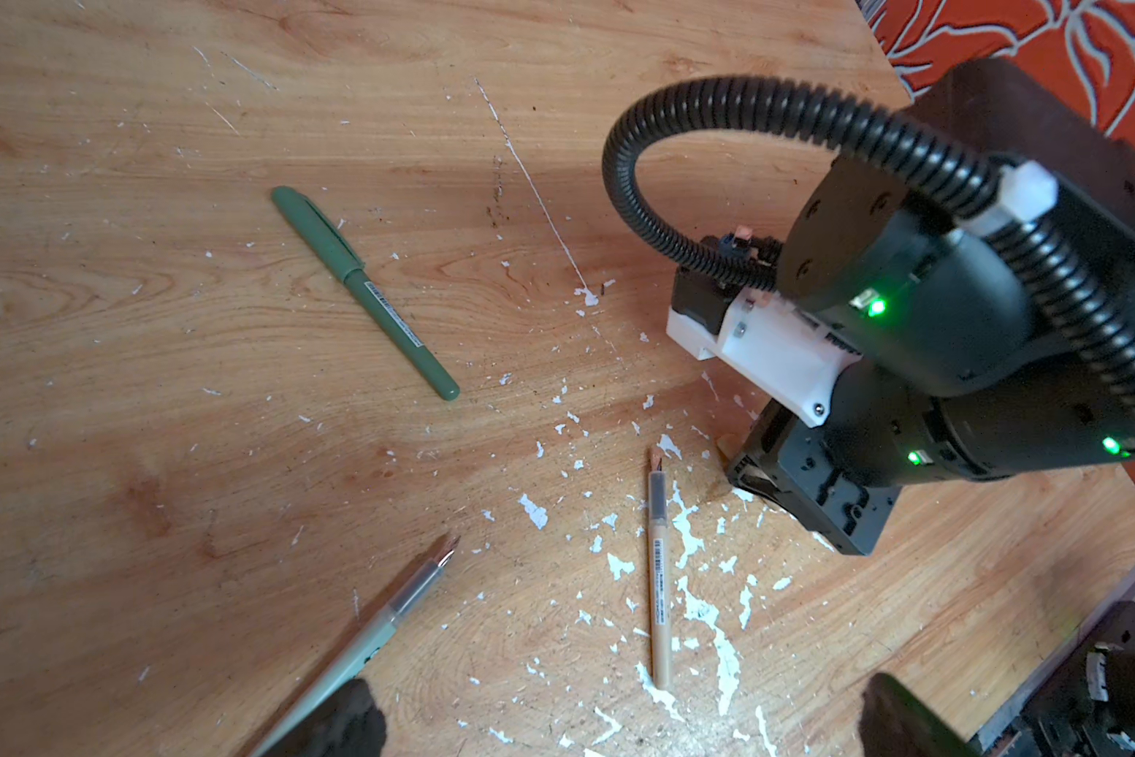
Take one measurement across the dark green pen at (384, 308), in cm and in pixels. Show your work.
Actual size: about 14.2 cm
Edge pixels: (278, 187), (459, 393)
Size in the image = sqrt((459 - 278)^2 + (393 - 187)^2) = 274 px
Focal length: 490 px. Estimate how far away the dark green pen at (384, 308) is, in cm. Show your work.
Depth = focal length * actual size / size in the image = 490 * 14.2 / 274 = 25.4 cm
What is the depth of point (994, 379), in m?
0.142
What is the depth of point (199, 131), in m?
0.267
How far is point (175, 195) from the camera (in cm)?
25.2
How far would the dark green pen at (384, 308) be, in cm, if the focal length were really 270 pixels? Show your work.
Depth = focal length * actual size / size in the image = 270 * 14.2 / 274 = 14.0 cm
